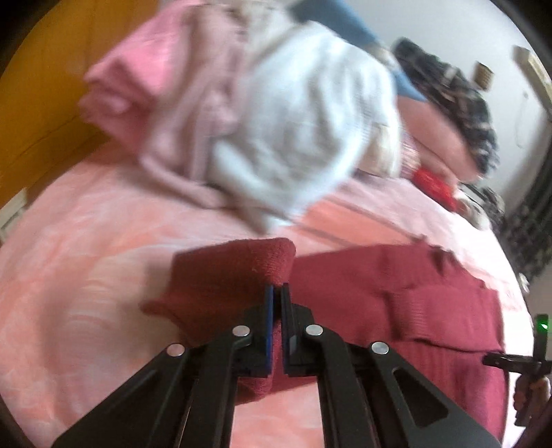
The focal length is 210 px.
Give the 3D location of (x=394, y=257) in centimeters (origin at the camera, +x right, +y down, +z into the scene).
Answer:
(19.8, 3.9, 31.2)

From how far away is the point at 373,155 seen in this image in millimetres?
351

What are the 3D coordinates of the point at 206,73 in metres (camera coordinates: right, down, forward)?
(-0.097, -0.223, 0.220)

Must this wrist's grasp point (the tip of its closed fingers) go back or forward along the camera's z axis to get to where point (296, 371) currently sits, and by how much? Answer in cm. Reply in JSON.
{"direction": "back", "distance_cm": 6.6}

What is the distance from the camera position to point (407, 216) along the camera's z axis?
1.481ft

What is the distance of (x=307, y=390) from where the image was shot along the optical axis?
16.8 centimetres

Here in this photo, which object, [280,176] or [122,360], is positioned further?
[280,176]

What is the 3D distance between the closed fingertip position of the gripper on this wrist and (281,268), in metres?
0.014

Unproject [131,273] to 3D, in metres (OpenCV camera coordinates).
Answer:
(-0.171, 0.047, 0.206)

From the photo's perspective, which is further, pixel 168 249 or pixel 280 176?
pixel 280 176

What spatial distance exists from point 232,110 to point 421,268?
1.346 ft

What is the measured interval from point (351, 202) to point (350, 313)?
0.253 m

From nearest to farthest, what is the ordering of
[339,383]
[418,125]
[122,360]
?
[339,383], [122,360], [418,125]

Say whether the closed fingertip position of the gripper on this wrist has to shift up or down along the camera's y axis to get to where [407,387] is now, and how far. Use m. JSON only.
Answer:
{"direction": "down", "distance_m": 0.017}

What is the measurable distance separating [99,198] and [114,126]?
0.143 m

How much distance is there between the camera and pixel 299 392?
16.6 cm

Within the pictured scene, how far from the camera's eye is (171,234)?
0.856ft

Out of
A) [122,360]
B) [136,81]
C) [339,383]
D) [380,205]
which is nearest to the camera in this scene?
[339,383]

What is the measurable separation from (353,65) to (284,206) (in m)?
0.302

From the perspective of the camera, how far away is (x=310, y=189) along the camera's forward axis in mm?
281

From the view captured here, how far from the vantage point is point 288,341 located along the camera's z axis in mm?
74

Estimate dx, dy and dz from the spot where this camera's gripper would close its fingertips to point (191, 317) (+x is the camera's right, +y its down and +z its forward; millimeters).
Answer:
(-67, 33, 22)

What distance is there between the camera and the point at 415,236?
40.0cm

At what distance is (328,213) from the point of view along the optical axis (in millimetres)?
371

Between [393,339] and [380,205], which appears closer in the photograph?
[393,339]

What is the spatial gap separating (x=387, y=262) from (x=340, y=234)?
92mm

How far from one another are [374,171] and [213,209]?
0.317m
